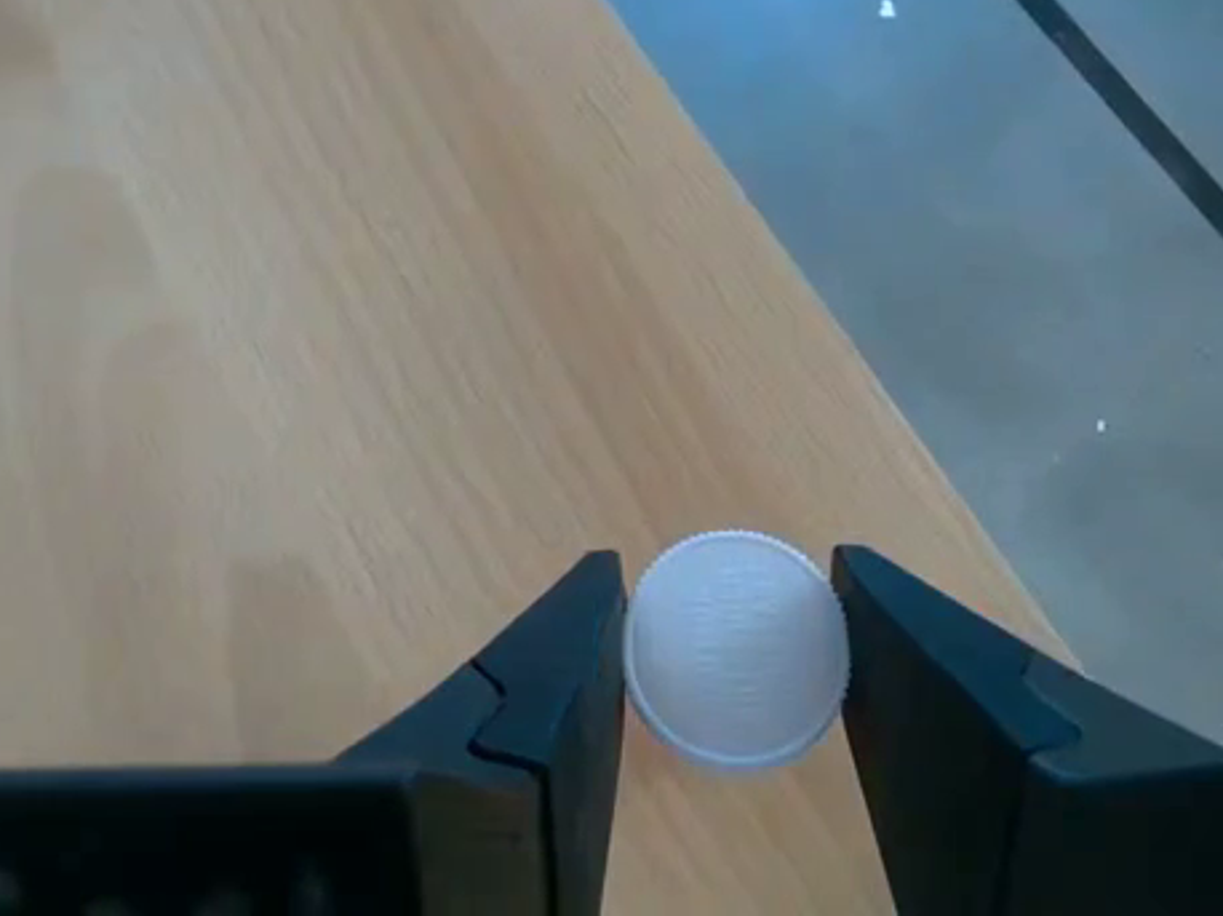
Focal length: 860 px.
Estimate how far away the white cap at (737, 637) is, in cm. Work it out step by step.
True size ≈ 2.6 cm
Edges: (737, 532), (737, 767)
Size in pixels = 767 - 532 = 235 px
Distance from the camera = focal length · true size / size in pixels = 860 · 2.6 / 235 = 9.5 cm
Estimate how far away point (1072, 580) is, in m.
1.23
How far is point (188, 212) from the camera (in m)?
0.18
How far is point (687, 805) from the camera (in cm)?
15.1
